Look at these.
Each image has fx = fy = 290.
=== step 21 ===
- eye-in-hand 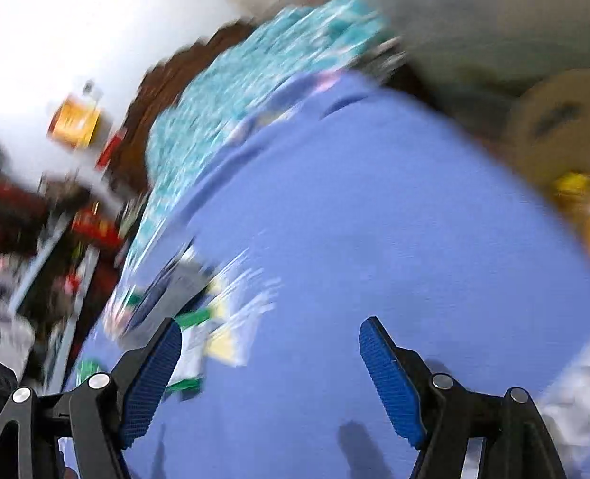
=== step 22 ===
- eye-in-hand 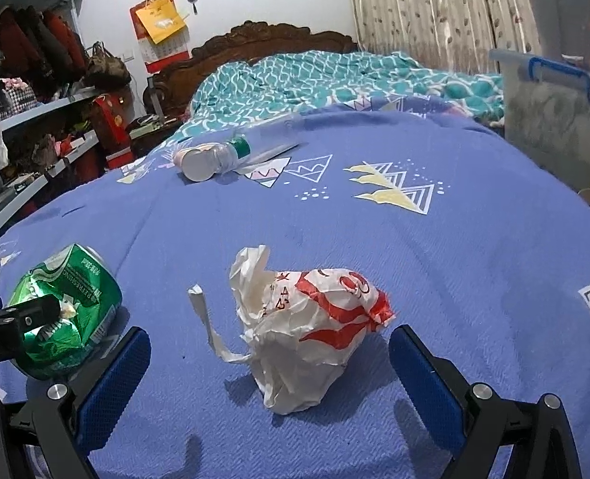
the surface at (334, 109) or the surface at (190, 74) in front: the surface at (334, 109)
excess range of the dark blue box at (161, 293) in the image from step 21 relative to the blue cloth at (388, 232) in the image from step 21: 11 cm
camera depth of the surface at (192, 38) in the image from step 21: 187 cm
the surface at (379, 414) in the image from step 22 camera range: 12 cm
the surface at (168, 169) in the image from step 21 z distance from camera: 137 cm
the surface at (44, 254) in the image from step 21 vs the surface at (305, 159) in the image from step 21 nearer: the surface at (305, 159) in the image from step 21
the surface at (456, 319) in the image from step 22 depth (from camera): 15 cm
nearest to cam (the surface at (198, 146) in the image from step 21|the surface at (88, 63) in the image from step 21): the surface at (198, 146) in the image from step 21
